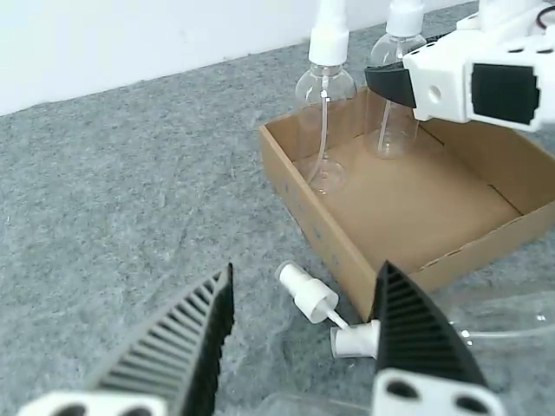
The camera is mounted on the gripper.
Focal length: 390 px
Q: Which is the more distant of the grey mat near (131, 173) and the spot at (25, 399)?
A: the grey mat near (131, 173)
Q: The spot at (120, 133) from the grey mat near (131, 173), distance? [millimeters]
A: 63 millimeters
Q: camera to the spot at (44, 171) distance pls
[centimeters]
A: 38.6 centimeters
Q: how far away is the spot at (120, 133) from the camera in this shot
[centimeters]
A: 41.0 centimeters
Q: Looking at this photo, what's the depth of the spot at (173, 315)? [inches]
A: 4.1 inches
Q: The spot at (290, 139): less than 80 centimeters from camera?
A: yep
